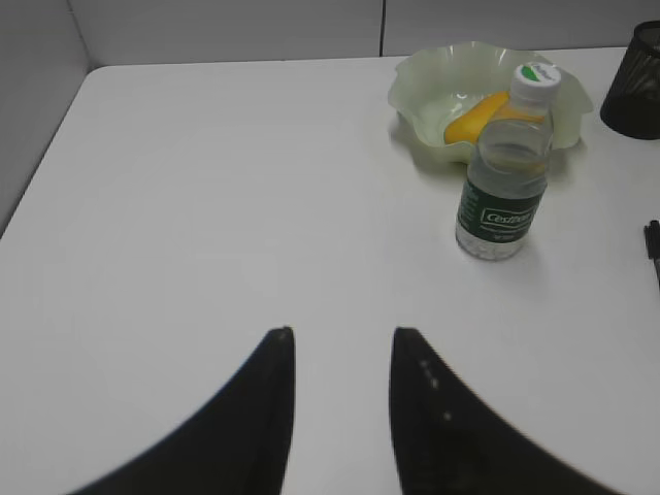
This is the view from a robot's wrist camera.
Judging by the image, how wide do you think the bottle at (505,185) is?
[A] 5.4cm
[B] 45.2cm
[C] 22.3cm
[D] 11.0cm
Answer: A
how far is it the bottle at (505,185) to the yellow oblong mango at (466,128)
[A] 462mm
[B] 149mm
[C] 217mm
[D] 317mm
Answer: B
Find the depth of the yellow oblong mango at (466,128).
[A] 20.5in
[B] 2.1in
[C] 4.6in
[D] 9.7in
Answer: A
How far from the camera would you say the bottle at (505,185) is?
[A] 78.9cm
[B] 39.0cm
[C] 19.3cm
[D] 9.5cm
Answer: B
